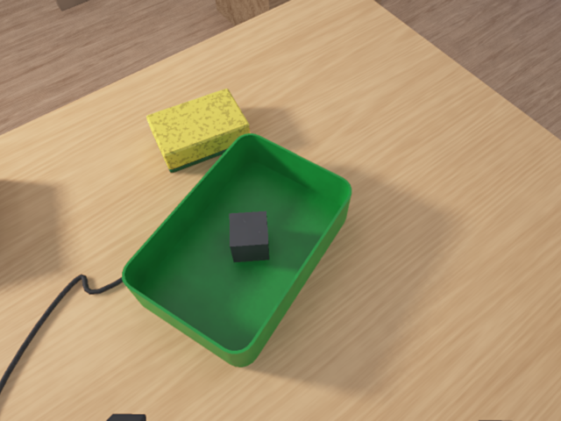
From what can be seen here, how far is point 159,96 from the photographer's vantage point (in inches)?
21.72

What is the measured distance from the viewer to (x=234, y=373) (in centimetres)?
38.8

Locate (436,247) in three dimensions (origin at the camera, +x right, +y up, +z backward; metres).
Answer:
(0.153, -0.037, -0.444)

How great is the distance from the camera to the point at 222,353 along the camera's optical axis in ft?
1.204

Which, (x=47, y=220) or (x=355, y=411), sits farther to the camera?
(x=47, y=220)

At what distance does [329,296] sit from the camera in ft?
1.380

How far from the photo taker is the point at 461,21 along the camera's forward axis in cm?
193.6

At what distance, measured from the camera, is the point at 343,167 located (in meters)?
0.495

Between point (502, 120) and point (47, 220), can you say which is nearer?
point (47, 220)

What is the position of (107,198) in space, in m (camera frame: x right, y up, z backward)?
(-0.178, 0.012, -0.479)

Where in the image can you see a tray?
(204, 260)

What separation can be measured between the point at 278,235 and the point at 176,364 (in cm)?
14.8

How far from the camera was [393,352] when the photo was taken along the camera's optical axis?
394mm

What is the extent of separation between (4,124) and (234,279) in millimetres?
1594

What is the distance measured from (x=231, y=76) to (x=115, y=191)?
0.201m

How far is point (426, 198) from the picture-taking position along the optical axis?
1.553 feet

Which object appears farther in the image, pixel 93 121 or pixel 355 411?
pixel 93 121

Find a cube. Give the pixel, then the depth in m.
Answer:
(249, 237), 0.412 m

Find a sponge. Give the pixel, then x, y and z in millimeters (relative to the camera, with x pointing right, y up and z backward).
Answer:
(197, 129), at (-86, 85, -482)

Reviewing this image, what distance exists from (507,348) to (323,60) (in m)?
0.391
